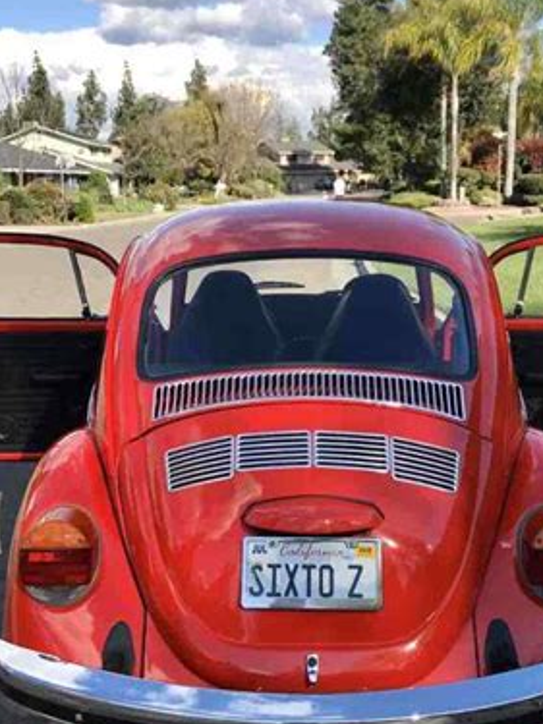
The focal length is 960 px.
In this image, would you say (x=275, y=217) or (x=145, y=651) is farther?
(x=275, y=217)

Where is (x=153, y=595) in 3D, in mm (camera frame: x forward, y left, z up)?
(2649, 326, -648)

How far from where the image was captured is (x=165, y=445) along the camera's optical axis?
114 inches

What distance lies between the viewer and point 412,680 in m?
2.50

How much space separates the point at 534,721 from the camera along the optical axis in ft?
7.87

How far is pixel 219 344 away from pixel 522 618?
4.68 feet

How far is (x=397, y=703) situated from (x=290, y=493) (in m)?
0.63

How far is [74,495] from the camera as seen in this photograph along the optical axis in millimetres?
2904

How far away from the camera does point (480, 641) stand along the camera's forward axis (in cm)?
255

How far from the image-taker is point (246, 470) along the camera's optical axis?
8.98 feet

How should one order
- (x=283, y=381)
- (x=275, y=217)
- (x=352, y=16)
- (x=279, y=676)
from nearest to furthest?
(x=279, y=676), (x=283, y=381), (x=275, y=217), (x=352, y=16)

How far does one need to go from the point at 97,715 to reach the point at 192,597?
0.38 meters

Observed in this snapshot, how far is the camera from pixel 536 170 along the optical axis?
175ft

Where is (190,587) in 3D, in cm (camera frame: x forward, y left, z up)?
(261, 22, -62)

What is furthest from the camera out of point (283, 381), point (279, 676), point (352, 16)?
point (352, 16)

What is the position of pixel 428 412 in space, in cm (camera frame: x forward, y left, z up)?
(294, -48, -16)

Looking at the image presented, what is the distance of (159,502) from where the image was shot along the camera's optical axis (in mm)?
2763

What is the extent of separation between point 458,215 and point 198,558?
34.7 metres

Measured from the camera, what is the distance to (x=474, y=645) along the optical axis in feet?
8.33

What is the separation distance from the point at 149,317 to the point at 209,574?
1176mm

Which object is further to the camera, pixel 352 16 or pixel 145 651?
pixel 352 16

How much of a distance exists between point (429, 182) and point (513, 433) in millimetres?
50854

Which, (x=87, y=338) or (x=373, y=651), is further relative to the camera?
(x=87, y=338)
